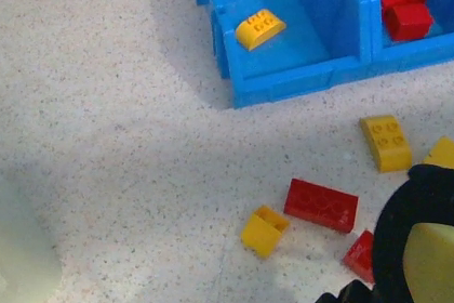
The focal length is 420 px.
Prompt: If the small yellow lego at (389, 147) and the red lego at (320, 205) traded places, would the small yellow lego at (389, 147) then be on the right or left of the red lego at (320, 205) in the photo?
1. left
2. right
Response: 1

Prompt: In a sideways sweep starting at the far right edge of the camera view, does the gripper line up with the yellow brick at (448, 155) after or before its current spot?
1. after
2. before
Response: 2

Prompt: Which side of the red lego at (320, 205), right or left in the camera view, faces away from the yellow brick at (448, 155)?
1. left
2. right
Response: 1

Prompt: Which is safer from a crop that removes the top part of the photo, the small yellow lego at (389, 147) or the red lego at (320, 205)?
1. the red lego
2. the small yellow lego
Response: 1

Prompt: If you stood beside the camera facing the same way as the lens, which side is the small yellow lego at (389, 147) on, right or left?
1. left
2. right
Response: 2

